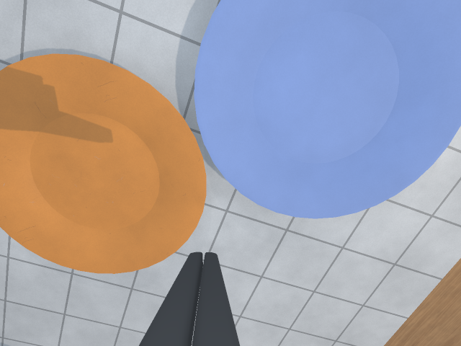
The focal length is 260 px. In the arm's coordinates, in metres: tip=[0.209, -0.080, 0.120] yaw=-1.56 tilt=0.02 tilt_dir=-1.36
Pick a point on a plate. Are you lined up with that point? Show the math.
Plate: at (95, 165)
Spot straight below the gripper: (214, 163)
Error right in the image ≈ -0.090 m
Error up in the image ≈ -0.001 m
Image right, in the arm's axes = (cos(yaw), sin(yaw)) = (cos(-1.56), sin(-1.56)) = (0.011, -1.000)
Image up, in the arm's axes = (-sin(yaw), cos(yaw)) = (1.000, 0.011)
Move = error right · image right + error up · image up = -0.090 · (0.011, -1.000) + (-0.001) · (1.000, 0.011) = (-0.002, 0.090) m
New position = tip + move = (0.209, -0.080) + (-0.002, 0.090) = (0.207, 0.010) m
Distance to move = √((-0.002)² + 0.090²) = 0.090 m
Lined up (within 0.02 m)? 0.090 ≥ 0.02, so no
